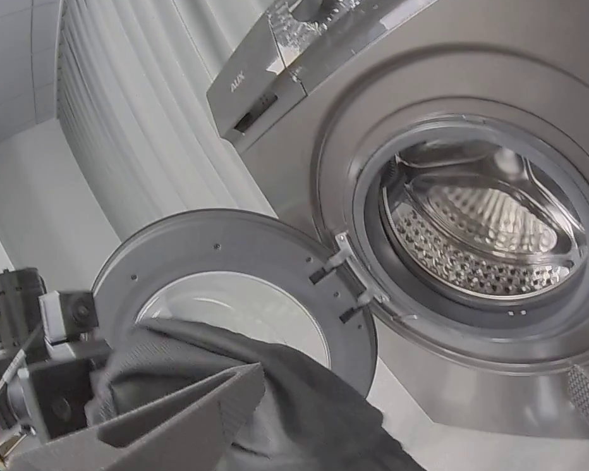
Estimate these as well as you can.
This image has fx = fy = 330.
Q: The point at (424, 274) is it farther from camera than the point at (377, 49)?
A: yes
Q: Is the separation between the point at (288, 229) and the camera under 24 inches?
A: yes
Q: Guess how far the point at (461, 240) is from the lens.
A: 25.0 inches
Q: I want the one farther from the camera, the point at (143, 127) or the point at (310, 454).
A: the point at (143, 127)
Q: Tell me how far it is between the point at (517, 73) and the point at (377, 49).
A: 5.4 inches
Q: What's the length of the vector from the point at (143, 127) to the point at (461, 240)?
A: 79.8 inches
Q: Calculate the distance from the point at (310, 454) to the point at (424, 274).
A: 17.1 inches
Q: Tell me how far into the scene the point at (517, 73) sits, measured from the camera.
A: 8.3 inches
